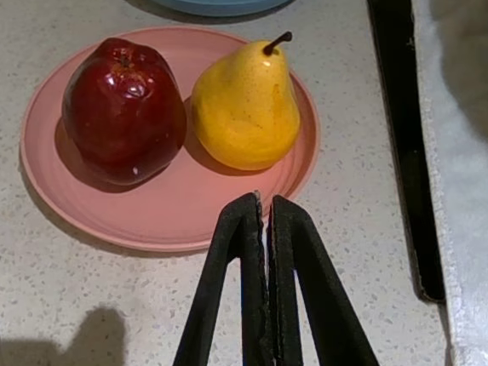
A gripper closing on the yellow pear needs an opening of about 6.5 cm.
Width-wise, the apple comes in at 7.1 cm.
